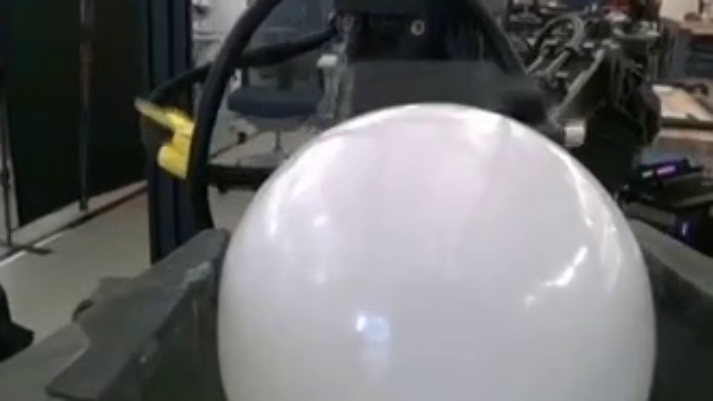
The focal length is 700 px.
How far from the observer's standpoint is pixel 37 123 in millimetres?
3224

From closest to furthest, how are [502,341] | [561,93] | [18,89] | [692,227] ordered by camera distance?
[502,341], [561,93], [692,227], [18,89]

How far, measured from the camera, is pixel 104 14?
3.41m

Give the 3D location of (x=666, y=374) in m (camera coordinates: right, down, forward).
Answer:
(0.039, 0.022, 0.089)

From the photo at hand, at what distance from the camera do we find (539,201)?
0.294ft

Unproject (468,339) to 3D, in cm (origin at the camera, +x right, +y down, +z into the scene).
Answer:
(1.3, 1.6, 8.2)

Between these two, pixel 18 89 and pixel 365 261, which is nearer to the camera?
pixel 365 261

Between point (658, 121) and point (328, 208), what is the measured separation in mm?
476

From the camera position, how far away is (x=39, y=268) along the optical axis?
2.90 metres

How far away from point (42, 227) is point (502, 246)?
11.928ft

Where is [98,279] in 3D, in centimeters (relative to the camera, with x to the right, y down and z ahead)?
(-104.6, 31.4, 282.6)

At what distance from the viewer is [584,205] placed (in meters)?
0.09

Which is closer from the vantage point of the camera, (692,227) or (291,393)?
(291,393)

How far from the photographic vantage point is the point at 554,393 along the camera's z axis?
0.08m

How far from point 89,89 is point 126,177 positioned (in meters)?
0.59

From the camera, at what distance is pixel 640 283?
0.09m

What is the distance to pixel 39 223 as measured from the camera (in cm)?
339.5

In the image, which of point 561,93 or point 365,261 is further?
point 561,93

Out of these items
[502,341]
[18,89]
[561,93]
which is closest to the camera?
[502,341]

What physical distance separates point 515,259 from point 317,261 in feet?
0.08

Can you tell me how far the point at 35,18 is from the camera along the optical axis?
10.103 ft
